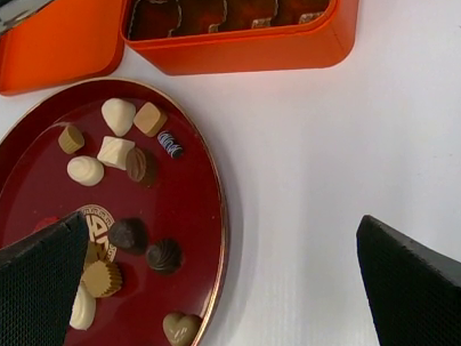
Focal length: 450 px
1. Are my finger tips less than 0.7 meters off from the orange lid @ (71, 41)? (Y/N)
Y
